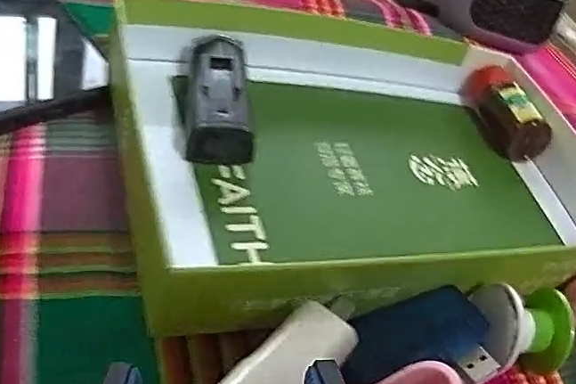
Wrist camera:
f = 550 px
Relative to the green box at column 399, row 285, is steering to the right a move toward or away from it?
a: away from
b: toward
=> b
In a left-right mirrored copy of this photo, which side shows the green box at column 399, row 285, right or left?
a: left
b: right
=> a
